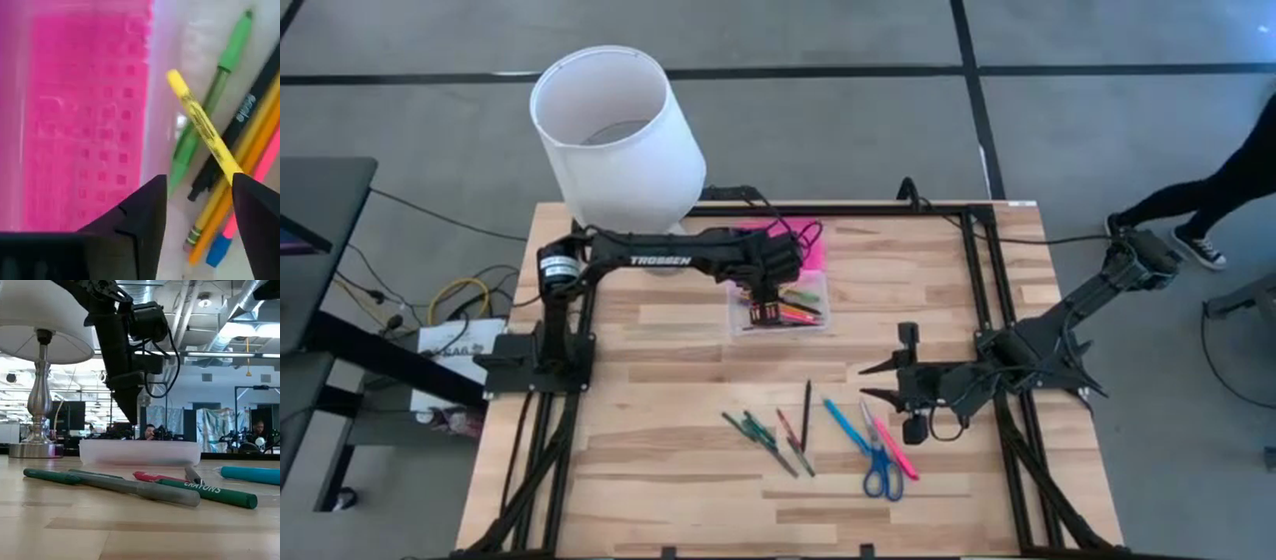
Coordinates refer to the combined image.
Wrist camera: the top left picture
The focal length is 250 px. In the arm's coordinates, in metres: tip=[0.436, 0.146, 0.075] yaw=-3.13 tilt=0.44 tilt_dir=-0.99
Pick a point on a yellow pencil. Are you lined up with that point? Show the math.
Yellow pencil: pixel (200, 120)
Spot straight below the gripper: (216, 171)
Offset right in the image: about -0.009 m
Offset up in the image: about 0.034 m
Image right, in the arm's axes = (cos(yaw), sin(yaw)) = (cos(-3.13), sin(-3.13)) = (-1.000, -0.012)
Image up, in the arm's axes = (-sin(yaw), cos(yaw)) = (0.012, -1.000)
Move = offset right * image right + offset up * image up = -0.009 * (-1.000, -0.012) + 0.034 * (0.012, -1.000) = (0.009, -0.034) m
Target = tip + move = (0.436, 0.146) + (0.009, -0.034) = (0.445, 0.112) m
Length of the move = sqrt(0.009^2 + (-0.034)^2) = 0.035 m
Lined up (within 0.02 m)? 0.035 >= 0.02, so no
